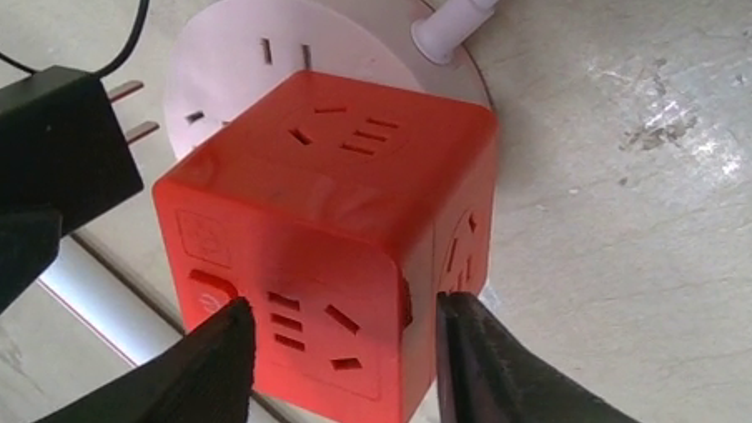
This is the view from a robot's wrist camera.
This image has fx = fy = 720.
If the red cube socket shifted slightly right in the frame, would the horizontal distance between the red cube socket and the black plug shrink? No
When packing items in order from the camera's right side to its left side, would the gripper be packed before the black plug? Yes
